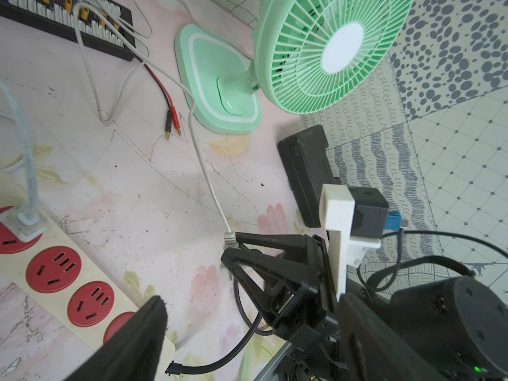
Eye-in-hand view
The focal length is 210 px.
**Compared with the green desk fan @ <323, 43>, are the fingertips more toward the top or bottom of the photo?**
bottom

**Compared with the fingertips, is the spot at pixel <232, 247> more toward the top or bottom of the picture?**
top

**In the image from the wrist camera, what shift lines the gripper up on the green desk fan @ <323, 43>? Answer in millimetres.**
right: 88 millimeters, then up: 116 millimeters

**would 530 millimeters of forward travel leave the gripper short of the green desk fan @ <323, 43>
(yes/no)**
no

